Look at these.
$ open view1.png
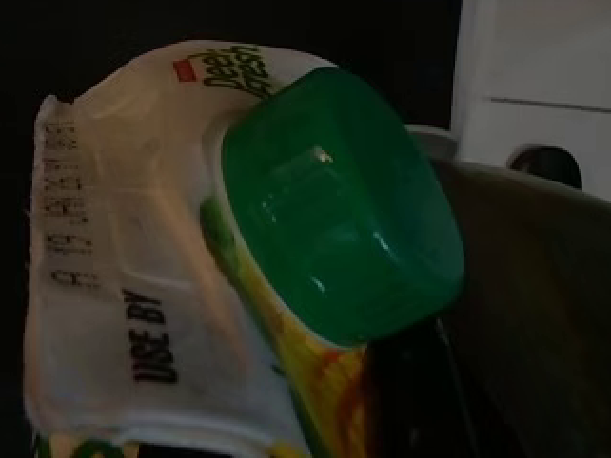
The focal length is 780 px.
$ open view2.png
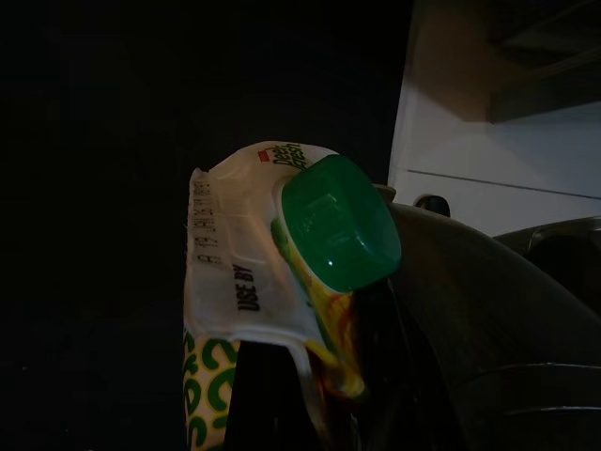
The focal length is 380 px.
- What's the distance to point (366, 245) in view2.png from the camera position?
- The depth is 2.7 inches.
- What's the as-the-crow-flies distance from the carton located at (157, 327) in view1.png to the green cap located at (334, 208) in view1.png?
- 0.7 inches
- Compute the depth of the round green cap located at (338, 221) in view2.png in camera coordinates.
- Close to 2.7 inches.
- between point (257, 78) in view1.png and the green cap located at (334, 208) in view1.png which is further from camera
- I think point (257, 78) in view1.png.
